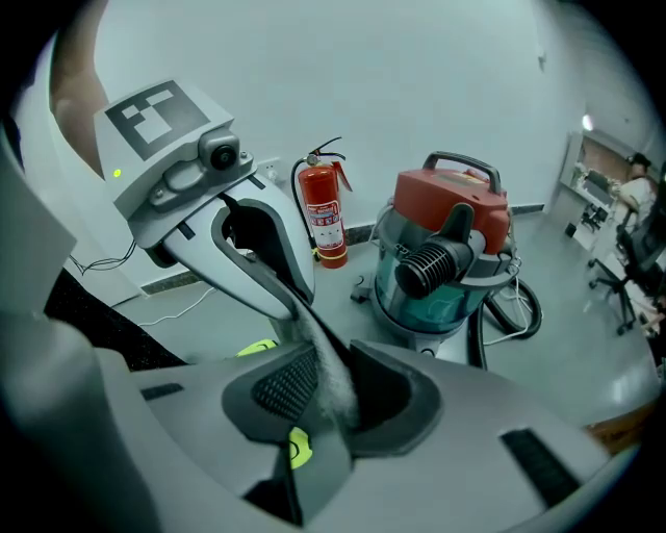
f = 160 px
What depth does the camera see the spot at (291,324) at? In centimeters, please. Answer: 10.5 cm.
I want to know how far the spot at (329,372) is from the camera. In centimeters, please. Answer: 8.9 cm.
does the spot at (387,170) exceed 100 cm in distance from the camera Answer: Nope.
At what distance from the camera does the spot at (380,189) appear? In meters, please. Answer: 0.619 m.
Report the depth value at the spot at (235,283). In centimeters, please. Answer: 8.5 cm.
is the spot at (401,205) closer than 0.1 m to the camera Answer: Nope.
